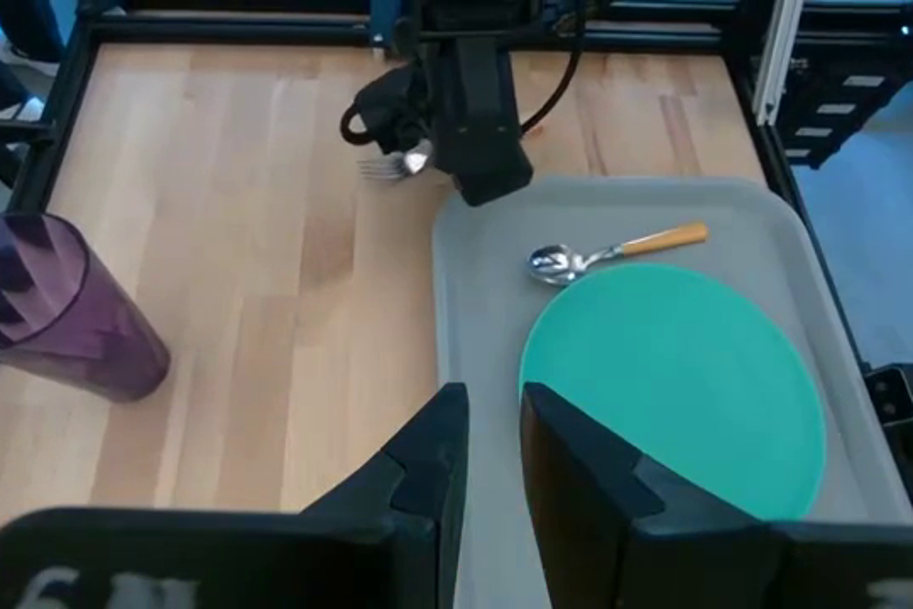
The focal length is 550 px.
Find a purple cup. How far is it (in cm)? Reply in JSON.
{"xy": [22, 298], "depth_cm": 36.3}
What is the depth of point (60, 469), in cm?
42.2
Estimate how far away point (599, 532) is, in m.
0.07
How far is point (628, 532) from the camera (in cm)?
5.8
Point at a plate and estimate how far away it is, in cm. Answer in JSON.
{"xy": [655, 347], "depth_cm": 48.3}
